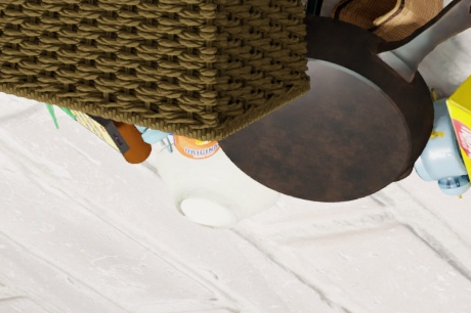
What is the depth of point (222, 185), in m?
1.25
